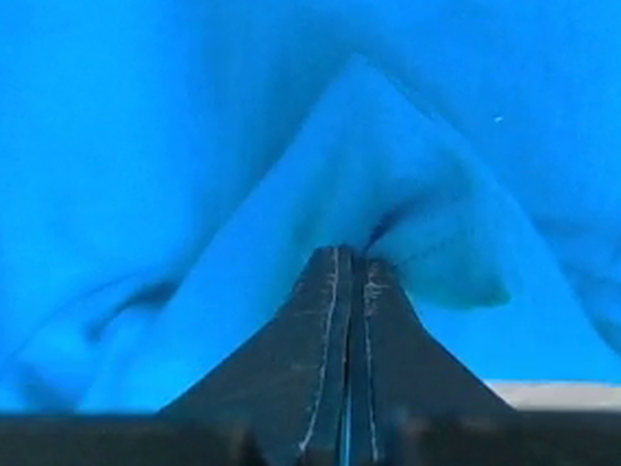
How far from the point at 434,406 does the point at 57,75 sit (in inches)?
6.02

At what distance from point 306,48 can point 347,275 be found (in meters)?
0.081

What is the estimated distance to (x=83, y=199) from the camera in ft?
0.710

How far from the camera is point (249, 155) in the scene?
20.7 centimetres

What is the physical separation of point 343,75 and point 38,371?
11.4 centimetres

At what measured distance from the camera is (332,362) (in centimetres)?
9.7

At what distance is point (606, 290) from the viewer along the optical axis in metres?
0.210

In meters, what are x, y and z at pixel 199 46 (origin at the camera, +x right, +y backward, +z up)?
(-0.026, -0.199, 0.044)

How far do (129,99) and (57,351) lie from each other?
0.072m

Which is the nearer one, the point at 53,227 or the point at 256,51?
the point at 256,51

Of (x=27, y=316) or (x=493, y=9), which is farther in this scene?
(x=27, y=316)

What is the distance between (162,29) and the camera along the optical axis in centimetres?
19.9

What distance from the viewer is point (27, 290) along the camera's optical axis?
22.7 cm

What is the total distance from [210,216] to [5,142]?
0.054m

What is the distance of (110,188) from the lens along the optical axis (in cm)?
21.5

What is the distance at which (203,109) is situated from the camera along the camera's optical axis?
0.204m

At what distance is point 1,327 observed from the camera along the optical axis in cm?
23.2

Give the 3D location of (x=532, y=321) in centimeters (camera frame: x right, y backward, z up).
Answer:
(5.4, -20.5, -2.1)

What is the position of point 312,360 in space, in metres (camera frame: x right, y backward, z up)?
(0.000, -0.096, -0.014)
